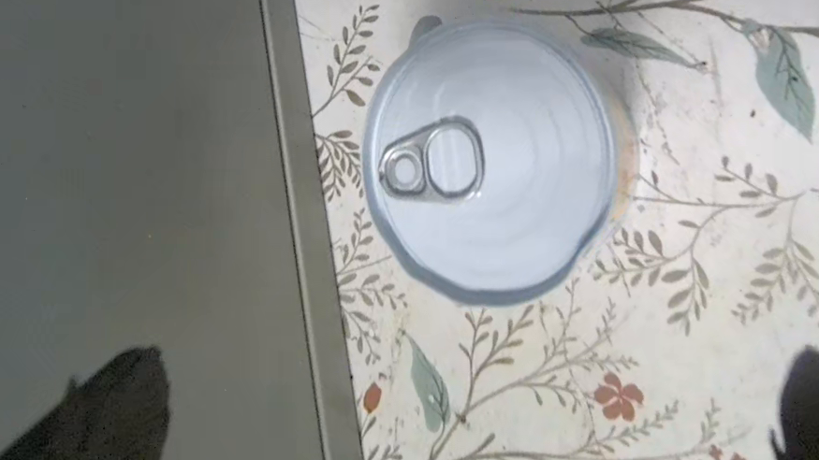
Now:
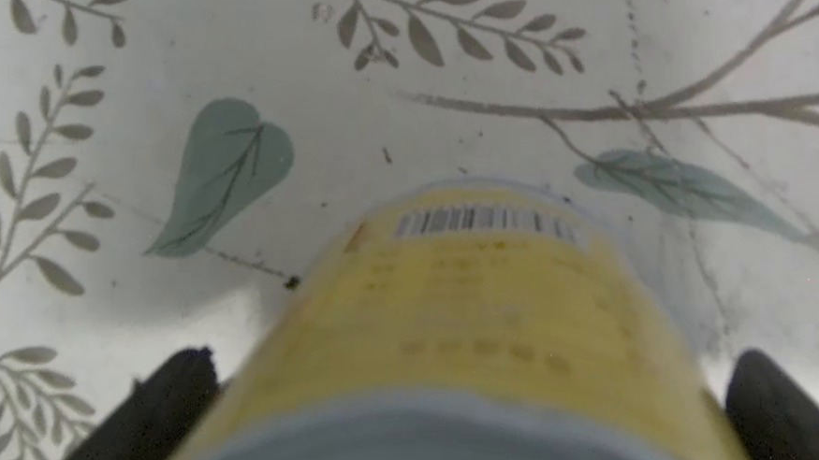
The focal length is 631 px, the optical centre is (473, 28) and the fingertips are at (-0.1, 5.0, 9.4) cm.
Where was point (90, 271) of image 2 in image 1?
[368, 95]
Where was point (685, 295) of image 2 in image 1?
[635, 96]
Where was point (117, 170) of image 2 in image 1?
[382, 49]
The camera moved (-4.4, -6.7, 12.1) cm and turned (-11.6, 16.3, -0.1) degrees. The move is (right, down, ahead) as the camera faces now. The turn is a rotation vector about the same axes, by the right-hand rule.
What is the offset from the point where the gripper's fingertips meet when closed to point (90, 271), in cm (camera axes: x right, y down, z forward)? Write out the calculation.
In image 1: (368, 95)
Lens distortion: small
Corrected for the turn = (368, 95) rotated by (11.6, -16.3, 0.1) degrees = (168, -34)
Parallax in y = -34 − 271 = -305 px
Pixels from centre = -34 − 28 = -62 px
Depth = (focal length × move down − pixels from centre × move ahead) ÷ parallax = (631 × (-6.7) − (-62) × 12.1) ÷ (-305) = (-4227.7 − (-750.2)) ÷ (-305) = -3477.5 ÷ (-305) = 11.4 cm
Right of the camera ≈ -6.9 cm
Down from the camera ≈ 4.1 cm
Offset = (right, down, depth) − fingertips = (-6.9, 4.1, 11.4) − (-0.1, 5.0, 9.4) = (-6.8, -0.9, 2.0) cm
If I closed now, would that point be between the fingertips? no
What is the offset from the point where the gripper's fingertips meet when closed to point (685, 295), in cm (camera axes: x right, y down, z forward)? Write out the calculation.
In image 1: (635, 96)
Lens distortion: small
Corrected for the turn = (635, 96) rotated by (11.6, -16.3, 0.1) degrees = (451, -33)
Parallax in y = -33 − 295 = -328 px
Pixels from centre = -33 − 28 = -61 px
Depth = (focal length × move down − pixels from centre × move ahead) ÷ parallax = (631 × (-6.7) − (-61) × 12.1) ÷ (-328) = (-4227.7 − (-738.1)) ÷ (-328) = -3489.6 ÷ (-328) = 10.6 cm
Right of the camera ≈ 3.6 cm
Down from the camera ≈ 4.2 cm
Offset = (right, down, depth) − fingertips = (3.6, 4.2, 10.6) − (-0.1, 5.0, 9.4) = (3.7, -0.8, 1.2) cm
If I closed now, would that point be between the fingertips? maybe
